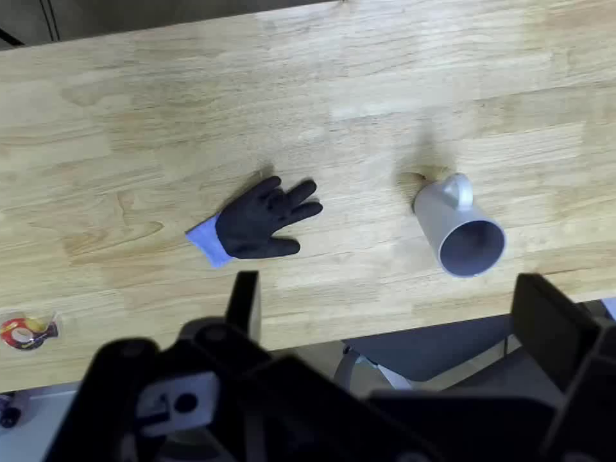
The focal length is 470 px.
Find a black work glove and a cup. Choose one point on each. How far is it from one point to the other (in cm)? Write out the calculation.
Black work glove: pixel (265, 209), depth ≈ 63.8 cm
Cup: pixel (473, 249), depth ≈ 61.7 cm
Gap in the image plane ≈ 28.0 cm
Depth gap = 63.8 − 61.7 = 2.1 cm
Distance = √(gap in the image plane² + depth gap²) = √(28.0² + 2.1²) = 28.1 cm
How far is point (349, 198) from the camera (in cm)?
66.3
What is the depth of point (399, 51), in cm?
56.8
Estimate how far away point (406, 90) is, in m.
0.592
